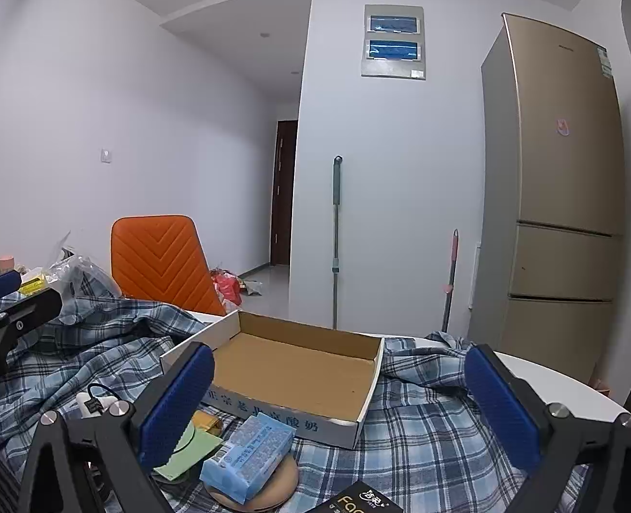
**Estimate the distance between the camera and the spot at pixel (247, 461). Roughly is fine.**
0.2 metres

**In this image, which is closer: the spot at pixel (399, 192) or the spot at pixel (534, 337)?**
the spot at pixel (534, 337)

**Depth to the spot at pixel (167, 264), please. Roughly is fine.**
1.0 metres

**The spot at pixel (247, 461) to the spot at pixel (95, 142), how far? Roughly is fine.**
2.0 metres

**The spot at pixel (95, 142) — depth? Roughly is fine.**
1.4 metres

